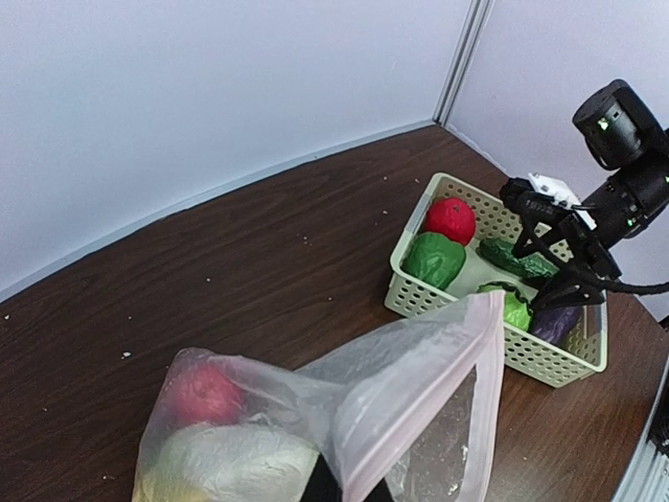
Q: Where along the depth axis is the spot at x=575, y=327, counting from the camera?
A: about 16.4 inches
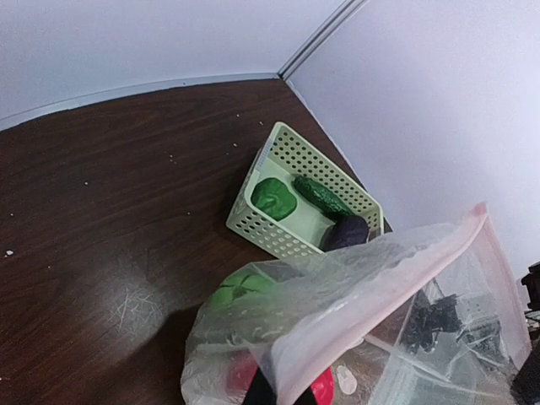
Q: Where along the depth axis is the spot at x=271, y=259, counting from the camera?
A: about 17.9 inches
